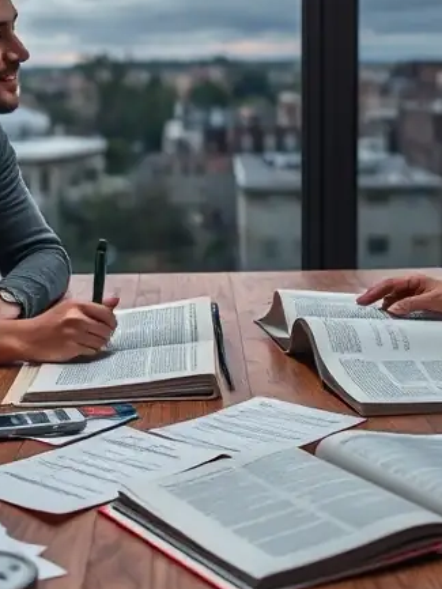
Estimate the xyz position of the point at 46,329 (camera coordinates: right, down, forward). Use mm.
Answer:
(-233, 47, 1648)

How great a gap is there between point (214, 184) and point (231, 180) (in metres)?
0.05

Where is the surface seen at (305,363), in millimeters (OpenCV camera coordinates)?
(115, 94, 1686)

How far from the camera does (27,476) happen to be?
48.0 inches

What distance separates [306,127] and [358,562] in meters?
2.61

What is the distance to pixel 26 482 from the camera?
1203mm

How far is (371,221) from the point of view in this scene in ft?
11.7

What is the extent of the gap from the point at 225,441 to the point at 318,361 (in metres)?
0.32

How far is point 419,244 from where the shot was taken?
11.8ft

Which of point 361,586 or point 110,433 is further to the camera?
point 110,433

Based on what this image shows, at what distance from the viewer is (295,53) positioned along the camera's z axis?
3.48 metres

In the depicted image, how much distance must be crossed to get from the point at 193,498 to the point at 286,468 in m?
0.10

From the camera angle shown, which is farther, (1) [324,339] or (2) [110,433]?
(1) [324,339]

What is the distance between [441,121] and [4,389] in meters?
2.27

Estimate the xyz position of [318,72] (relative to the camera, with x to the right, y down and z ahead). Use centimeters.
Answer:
(28, -63, 346)

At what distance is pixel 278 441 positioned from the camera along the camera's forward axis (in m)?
1.30

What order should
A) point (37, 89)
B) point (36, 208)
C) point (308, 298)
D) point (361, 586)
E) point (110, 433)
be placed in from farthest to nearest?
point (37, 89) > point (36, 208) > point (308, 298) > point (110, 433) > point (361, 586)

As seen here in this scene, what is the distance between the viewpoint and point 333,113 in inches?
137

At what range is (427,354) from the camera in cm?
165

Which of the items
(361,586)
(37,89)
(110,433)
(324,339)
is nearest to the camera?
(361,586)

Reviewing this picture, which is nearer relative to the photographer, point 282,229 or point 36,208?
point 36,208

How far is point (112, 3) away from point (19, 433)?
7.65 ft

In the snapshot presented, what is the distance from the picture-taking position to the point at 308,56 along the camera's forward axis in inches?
136
